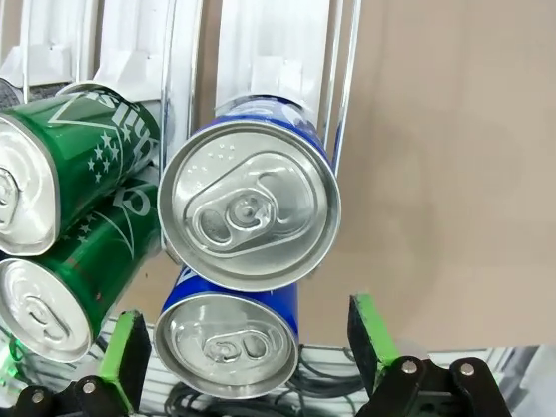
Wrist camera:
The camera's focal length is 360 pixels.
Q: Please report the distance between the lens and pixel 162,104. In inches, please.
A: About 8.1 in
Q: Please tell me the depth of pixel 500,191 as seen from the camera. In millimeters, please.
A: About 243 mm
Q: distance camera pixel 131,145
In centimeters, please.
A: About 15.4 cm
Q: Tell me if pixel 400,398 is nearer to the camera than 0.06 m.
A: No
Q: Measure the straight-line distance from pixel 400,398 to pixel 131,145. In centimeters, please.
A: About 14.5 cm
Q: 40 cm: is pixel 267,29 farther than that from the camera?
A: No
